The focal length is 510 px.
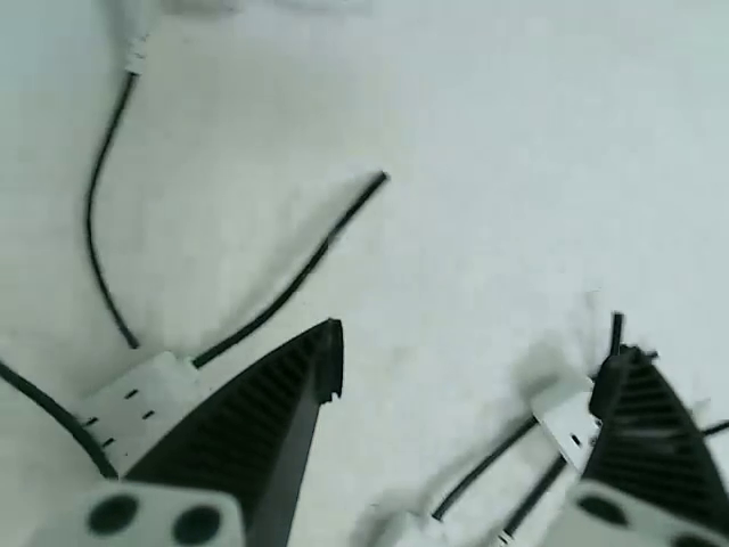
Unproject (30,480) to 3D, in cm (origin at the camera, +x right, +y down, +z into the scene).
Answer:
(-16.6, 9.9, 24.6)

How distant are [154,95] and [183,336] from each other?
11.2 cm

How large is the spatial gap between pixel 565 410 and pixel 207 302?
0.594 feet

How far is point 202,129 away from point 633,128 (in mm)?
203

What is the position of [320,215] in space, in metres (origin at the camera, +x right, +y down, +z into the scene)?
(-0.026, -0.027, 0.242)

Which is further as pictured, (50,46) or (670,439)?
(50,46)

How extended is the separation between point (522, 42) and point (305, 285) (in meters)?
0.152

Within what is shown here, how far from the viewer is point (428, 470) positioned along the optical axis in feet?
0.834

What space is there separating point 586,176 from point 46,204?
253 mm

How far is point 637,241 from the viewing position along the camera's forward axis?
0.821 feet

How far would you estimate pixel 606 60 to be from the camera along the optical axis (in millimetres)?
243

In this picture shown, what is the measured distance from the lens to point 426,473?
0.254 meters

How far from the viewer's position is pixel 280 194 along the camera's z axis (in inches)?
9.46

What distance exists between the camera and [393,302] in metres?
0.247

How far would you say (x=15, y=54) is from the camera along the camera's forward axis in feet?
0.758

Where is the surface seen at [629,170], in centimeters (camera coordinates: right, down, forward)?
(12.2, -5.0, 24.7)

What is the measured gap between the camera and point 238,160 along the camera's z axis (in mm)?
238

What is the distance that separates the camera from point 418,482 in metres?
0.254

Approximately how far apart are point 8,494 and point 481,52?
0.309 m

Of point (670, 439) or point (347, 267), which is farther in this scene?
point (347, 267)
